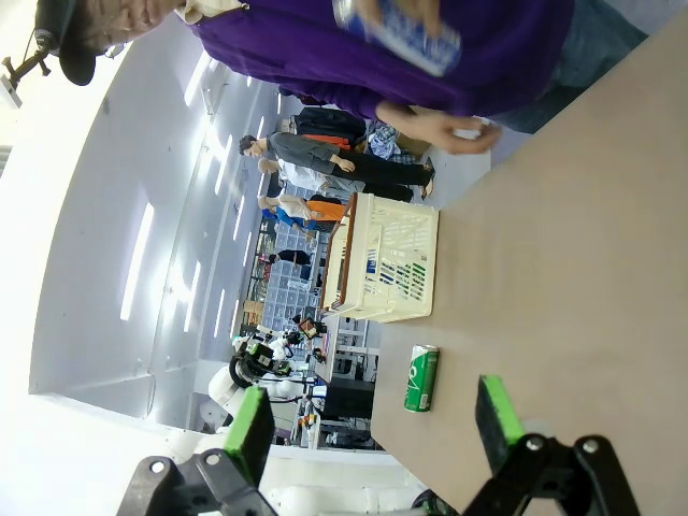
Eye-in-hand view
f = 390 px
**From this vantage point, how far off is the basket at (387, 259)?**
approx. 83.0 centimetres

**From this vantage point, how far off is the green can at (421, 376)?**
approx. 73.5 centimetres

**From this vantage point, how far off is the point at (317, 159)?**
approx. 323.3 centimetres

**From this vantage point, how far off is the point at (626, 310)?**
approx. 31.6 centimetres

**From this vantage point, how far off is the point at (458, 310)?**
approx. 70.4 centimetres

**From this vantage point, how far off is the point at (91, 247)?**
approx. 254.4 centimetres

